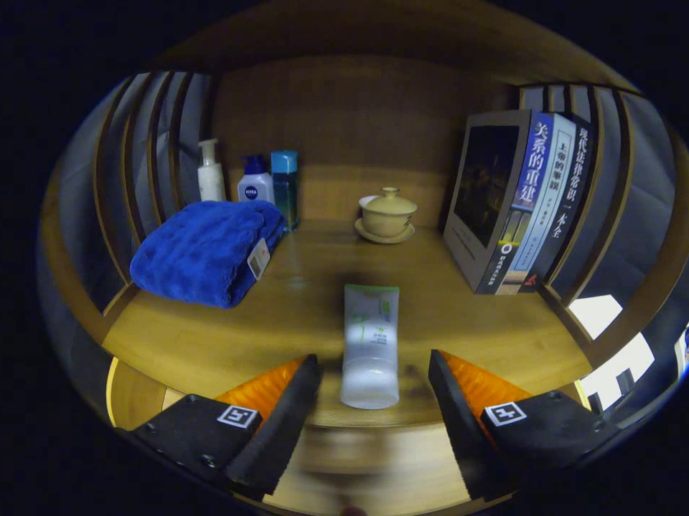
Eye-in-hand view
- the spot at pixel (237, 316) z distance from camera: 0.199 m
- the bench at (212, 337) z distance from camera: 0.172 m
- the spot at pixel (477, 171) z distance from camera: 0.249 m
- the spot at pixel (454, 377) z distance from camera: 0.100 m
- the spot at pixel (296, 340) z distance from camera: 0.180 m
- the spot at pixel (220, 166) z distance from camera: 0.322 m
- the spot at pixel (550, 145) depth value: 0.127 m
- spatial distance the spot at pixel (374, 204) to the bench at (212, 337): 0.279 m
